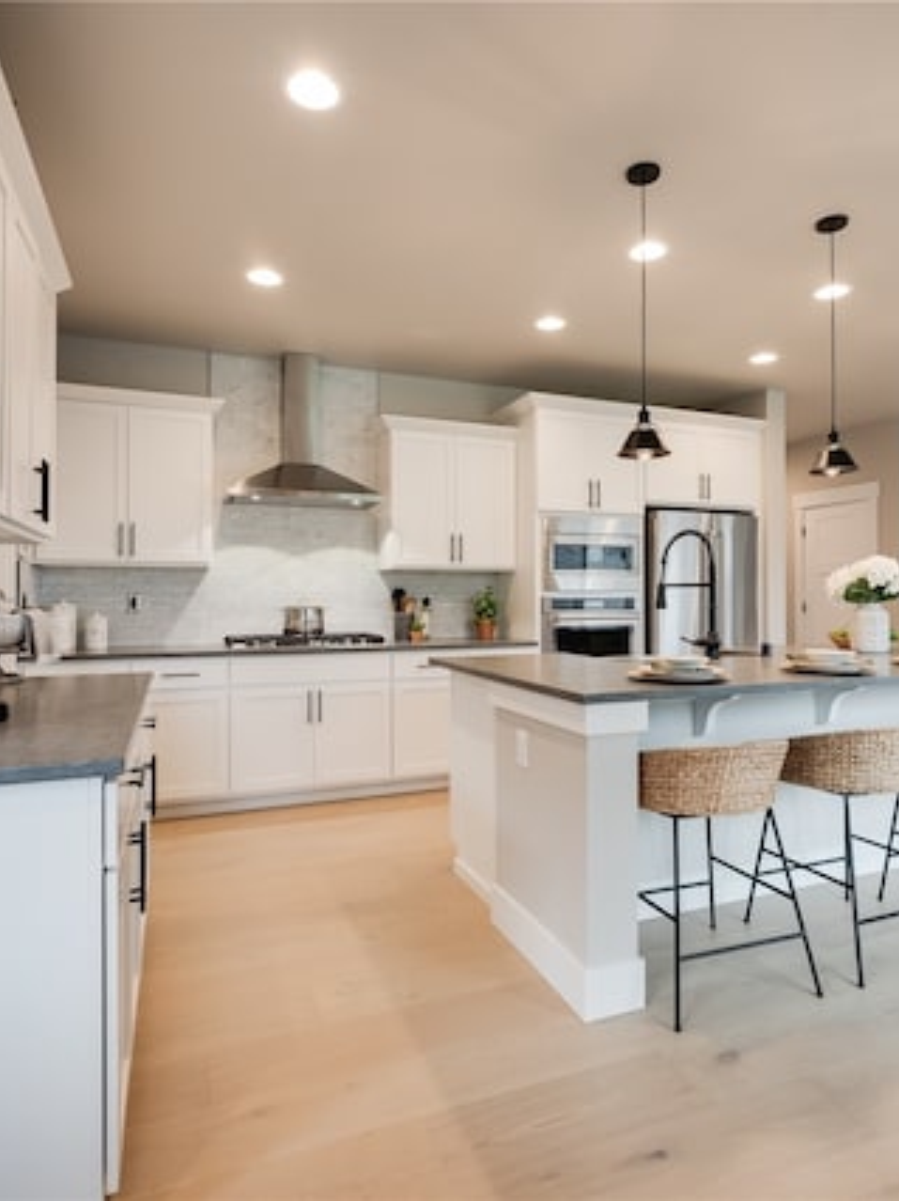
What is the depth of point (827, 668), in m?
2.768
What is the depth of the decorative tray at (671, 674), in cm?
244.1
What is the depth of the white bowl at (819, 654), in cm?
288.3
